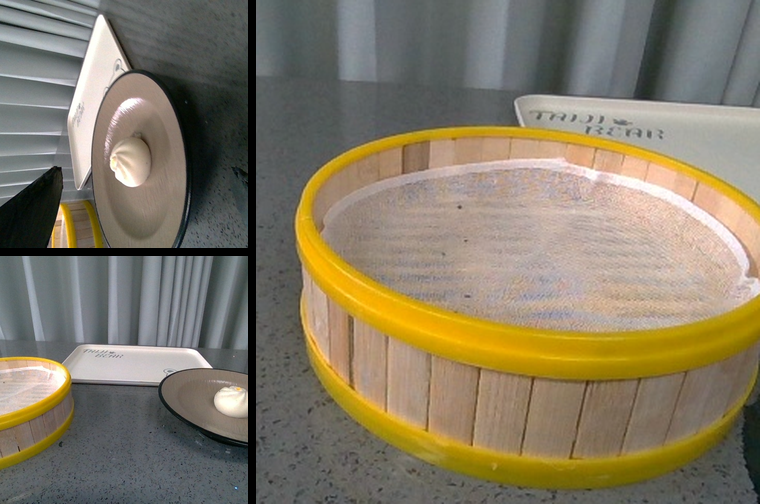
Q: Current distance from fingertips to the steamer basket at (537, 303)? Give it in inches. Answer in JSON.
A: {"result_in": 7.2}
